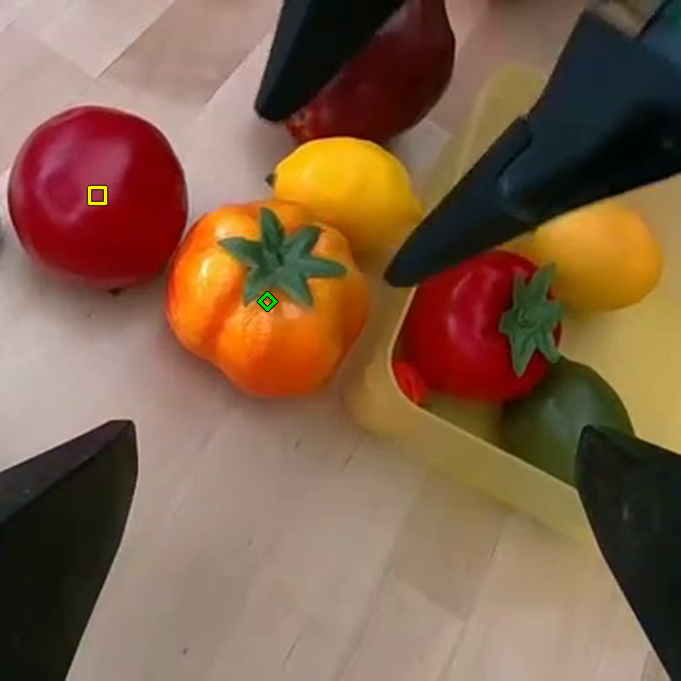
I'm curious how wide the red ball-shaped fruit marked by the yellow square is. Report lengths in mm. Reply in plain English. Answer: Roughly 66 mm.
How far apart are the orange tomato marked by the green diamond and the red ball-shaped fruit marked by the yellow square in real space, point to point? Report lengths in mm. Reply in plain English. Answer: 73 mm or so.
